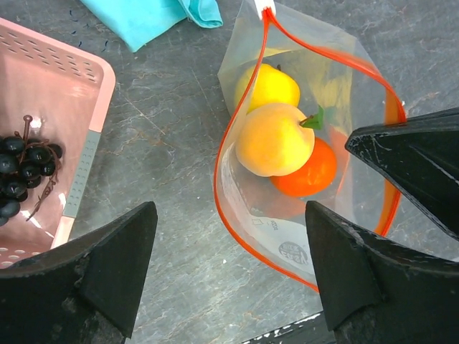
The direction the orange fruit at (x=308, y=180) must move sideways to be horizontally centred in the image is left.
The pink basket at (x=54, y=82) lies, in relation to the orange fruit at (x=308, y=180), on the left side of it in the image.
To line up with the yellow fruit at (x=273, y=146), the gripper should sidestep right.
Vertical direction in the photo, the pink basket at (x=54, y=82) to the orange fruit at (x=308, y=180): down.
